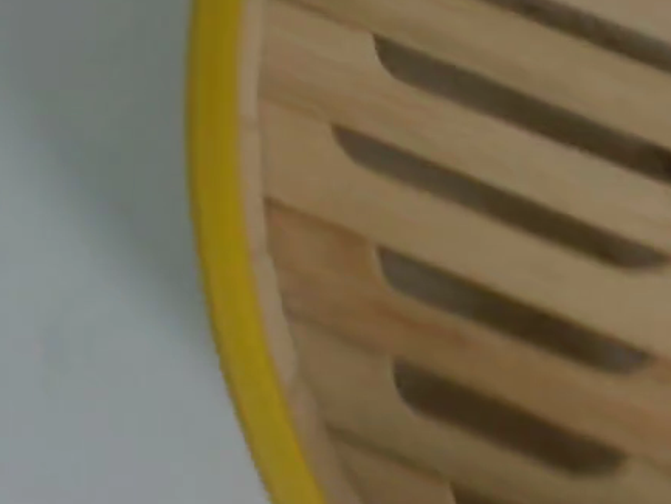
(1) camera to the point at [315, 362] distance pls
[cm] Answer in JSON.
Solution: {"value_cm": 20.7}
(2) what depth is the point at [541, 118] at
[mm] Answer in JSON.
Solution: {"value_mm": 204}
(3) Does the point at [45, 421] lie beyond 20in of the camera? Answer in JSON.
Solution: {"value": false}
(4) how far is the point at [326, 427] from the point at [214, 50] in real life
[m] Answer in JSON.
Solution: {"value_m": 0.063}
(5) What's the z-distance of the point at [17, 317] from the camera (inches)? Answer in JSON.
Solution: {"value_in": 9.4}
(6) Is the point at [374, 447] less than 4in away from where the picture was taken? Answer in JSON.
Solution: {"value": false}
